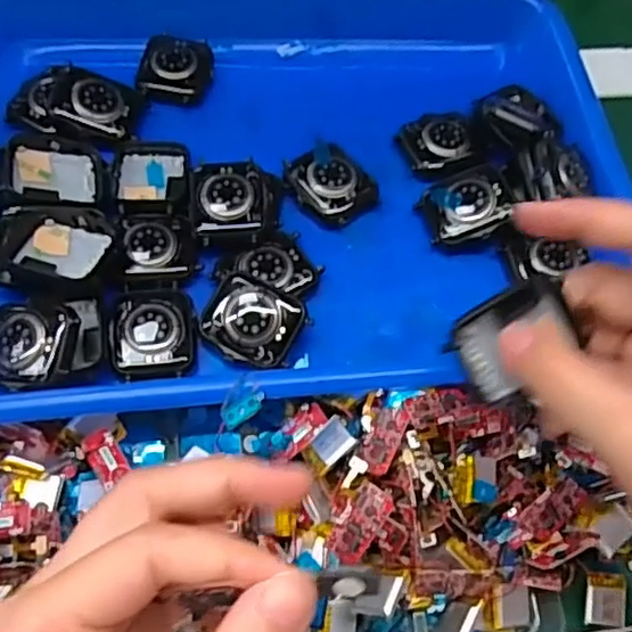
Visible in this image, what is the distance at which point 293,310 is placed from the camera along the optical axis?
0.310m

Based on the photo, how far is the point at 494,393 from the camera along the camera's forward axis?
247 millimetres

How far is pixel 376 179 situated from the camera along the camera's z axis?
368 millimetres

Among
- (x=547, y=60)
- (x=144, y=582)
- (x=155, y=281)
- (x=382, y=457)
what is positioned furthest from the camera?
(x=547, y=60)

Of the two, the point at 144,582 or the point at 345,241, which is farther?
the point at 345,241

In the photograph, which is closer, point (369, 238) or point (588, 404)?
point (588, 404)

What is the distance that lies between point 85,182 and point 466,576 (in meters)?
0.245

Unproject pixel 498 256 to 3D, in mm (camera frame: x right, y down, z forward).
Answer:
(90, -28, 352)

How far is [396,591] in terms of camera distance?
0.844 ft

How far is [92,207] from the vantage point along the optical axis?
32.7 cm

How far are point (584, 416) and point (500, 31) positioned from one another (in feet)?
0.954

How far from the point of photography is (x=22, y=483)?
0.280 metres

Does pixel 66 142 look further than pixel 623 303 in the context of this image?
Yes

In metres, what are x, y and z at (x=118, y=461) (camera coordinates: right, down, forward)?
(-0.080, 0.060, 0.283)

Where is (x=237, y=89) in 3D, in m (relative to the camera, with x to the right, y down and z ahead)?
(-0.043, -0.122, 0.394)

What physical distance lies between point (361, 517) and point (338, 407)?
0.049 m

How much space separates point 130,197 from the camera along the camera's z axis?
1.119ft

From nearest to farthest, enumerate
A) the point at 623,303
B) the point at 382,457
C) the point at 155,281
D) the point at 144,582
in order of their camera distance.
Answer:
the point at 144,582 → the point at 623,303 → the point at 382,457 → the point at 155,281

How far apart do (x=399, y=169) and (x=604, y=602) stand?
0.740 feet

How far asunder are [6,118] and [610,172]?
0.306 m

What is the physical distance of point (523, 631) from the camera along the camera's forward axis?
0.275 meters

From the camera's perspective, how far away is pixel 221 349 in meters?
0.308

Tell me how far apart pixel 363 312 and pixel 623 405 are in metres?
0.144
